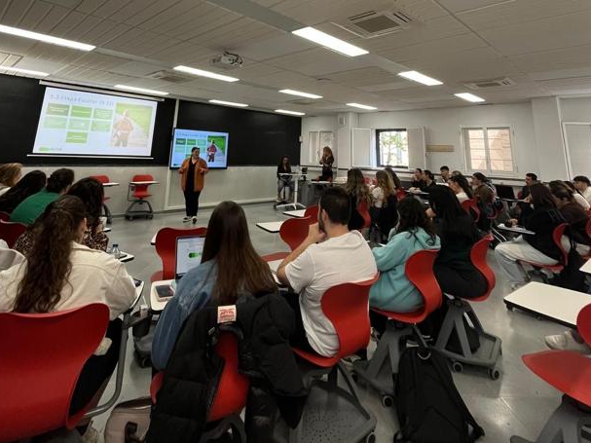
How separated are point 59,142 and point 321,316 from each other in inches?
285

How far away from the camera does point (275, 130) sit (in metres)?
10.3

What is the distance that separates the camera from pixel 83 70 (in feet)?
17.5

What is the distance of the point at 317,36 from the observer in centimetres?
367

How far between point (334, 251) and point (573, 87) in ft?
23.3

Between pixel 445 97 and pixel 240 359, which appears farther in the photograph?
pixel 445 97

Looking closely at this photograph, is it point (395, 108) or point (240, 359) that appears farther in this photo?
point (395, 108)

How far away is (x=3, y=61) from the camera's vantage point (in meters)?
4.91

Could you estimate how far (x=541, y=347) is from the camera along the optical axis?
8.78 feet

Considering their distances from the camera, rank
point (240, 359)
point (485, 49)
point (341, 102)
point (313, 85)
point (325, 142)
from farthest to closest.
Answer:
point (325, 142) → point (341, 102) → point (313, 85) → point (485, 49) → point (240, 359)

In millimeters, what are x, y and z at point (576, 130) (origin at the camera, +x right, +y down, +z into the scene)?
(6002, -1934, 6505)

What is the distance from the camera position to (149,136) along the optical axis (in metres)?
7.49

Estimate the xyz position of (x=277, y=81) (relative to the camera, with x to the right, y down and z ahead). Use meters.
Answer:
(-0.37, -2.79, 5.91)

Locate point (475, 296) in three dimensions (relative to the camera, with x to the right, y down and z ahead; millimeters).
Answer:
(1381, 576, 2321)

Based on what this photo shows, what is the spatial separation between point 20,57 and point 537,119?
10103mm

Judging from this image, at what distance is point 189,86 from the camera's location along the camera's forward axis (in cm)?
648

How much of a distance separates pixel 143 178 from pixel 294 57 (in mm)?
5007

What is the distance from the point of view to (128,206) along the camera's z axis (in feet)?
24.3

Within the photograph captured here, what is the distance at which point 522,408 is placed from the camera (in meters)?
1.98

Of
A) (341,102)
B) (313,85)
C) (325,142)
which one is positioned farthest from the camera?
(325,142)

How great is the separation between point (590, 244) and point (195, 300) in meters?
4.20

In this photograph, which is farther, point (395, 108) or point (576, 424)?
point (395, 108)

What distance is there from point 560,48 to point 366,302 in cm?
455
